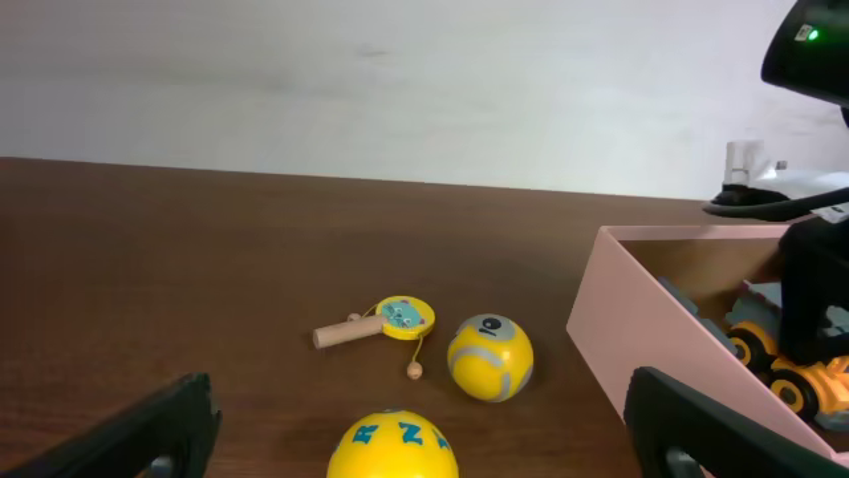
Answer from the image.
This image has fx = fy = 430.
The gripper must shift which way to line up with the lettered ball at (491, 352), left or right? right
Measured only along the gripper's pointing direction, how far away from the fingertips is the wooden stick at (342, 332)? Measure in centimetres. 19.2 centimetres
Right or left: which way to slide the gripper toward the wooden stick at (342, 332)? left
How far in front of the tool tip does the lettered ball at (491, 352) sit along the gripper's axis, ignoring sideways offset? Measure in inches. 5.6 inches
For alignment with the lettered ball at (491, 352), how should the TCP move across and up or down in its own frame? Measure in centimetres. right by 4.2 centimetres; down by 11.2 centimetres
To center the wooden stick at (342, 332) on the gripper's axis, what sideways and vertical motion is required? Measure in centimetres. left by 6.3 centimetres; down by 13.5 centimetres
